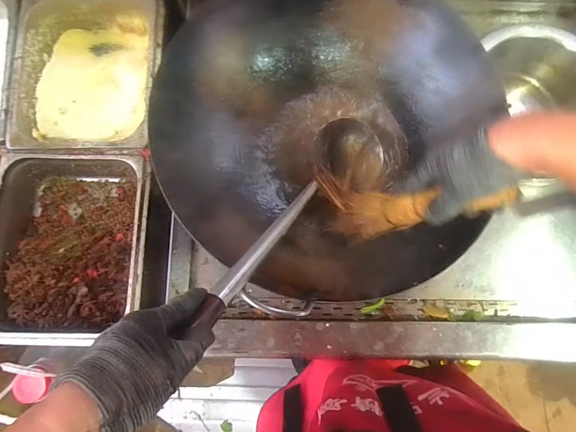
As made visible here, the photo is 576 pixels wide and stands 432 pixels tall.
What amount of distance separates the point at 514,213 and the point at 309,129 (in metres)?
0.40

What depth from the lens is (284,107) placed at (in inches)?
25.41

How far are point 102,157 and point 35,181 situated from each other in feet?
0.55

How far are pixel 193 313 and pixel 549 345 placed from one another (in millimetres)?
615

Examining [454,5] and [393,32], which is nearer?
[393,32]

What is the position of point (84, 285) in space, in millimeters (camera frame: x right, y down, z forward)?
(-353, 121, 657)

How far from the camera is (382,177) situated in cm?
60.9

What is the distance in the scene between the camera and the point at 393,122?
0.63 m

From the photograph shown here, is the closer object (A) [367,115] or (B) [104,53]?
(A) [367,115]

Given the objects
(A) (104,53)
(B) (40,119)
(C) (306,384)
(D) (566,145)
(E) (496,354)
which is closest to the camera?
(D) (566,145)

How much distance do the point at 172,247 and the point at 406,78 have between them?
479 millimetres

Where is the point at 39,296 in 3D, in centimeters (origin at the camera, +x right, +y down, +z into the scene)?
(-43.6, 14.3, 66.5)

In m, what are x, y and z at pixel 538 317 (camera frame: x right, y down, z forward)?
(0.441, 0.180, 0.645)

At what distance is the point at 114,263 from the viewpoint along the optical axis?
684mm

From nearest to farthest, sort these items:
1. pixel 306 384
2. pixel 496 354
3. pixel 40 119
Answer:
pixel 496 354
pixel 306 384
pixel 40 119

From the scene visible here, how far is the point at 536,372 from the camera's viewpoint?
1.22 meters

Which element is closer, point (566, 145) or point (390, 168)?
point (566, 145)

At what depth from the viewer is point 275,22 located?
0.59m

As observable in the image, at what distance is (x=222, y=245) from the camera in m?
0.47

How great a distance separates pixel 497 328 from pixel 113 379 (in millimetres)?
594

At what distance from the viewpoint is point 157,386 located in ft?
0.82

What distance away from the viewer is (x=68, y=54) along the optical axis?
0.81 meters

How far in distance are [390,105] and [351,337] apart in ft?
1.29
